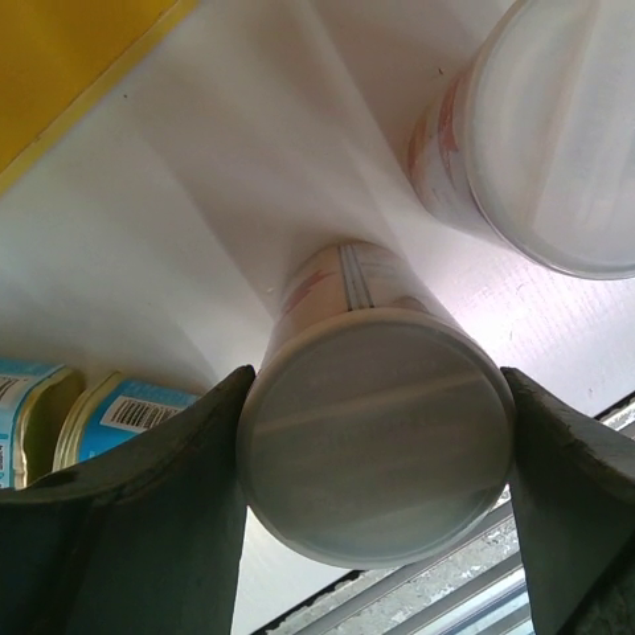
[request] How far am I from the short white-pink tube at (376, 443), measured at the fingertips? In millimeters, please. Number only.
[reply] 34
